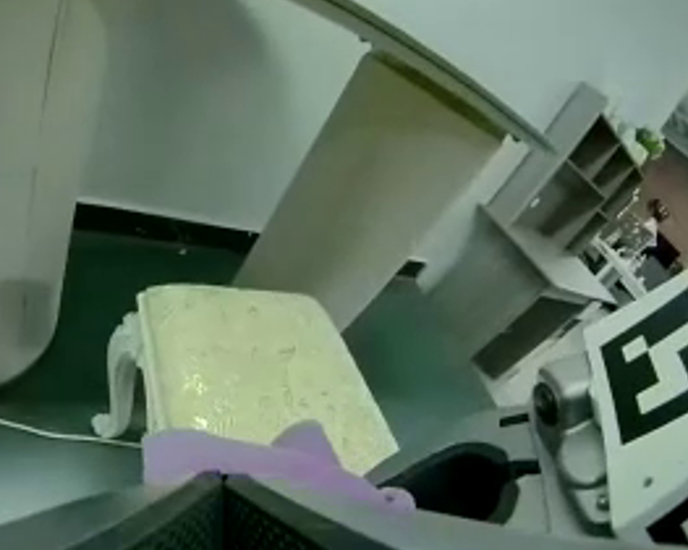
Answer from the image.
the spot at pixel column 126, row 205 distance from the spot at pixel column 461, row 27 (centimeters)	103.5
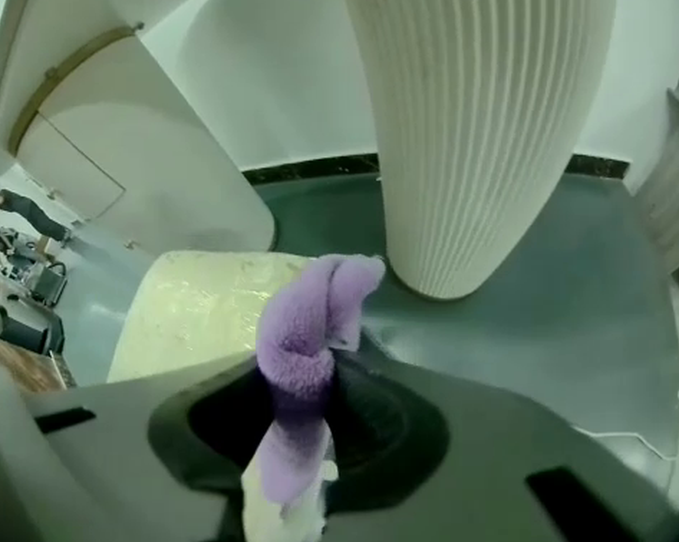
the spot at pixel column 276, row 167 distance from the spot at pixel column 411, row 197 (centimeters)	65.6
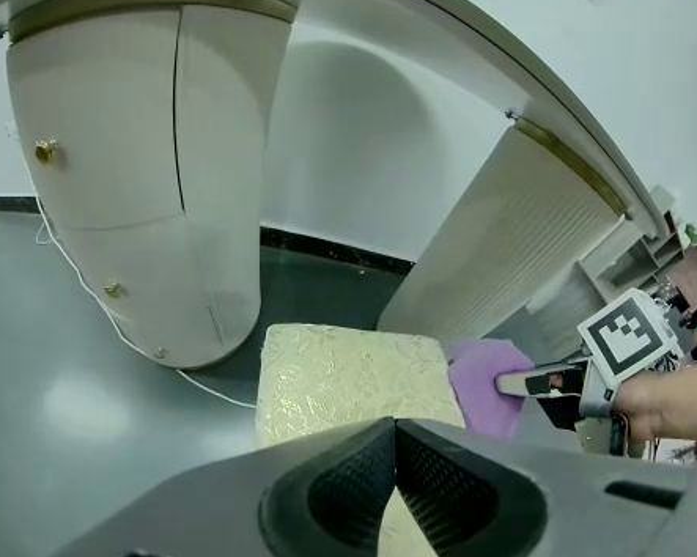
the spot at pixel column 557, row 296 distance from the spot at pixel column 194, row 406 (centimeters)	172.0
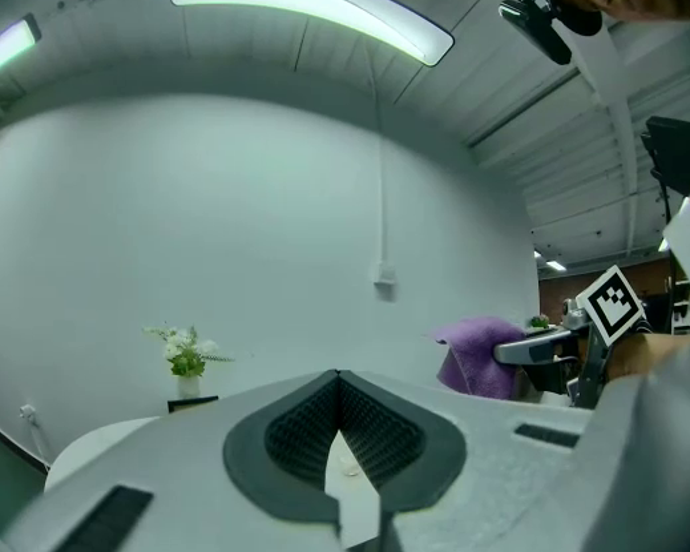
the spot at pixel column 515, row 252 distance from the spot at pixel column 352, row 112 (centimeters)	184.2
